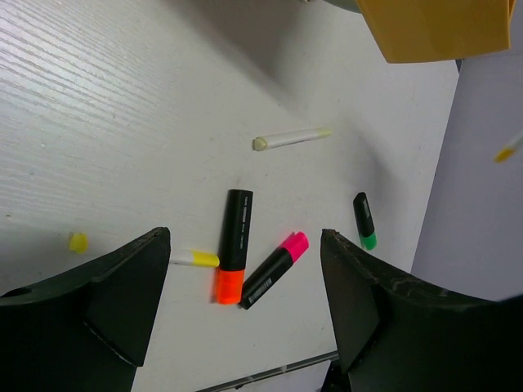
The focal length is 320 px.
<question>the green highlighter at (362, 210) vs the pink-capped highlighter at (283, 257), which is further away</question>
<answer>the green highlighter</answer>
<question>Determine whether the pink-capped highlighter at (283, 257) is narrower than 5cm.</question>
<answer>yep</answer>
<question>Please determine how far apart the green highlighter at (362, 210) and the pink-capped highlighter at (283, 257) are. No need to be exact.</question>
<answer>~19cm</answer>
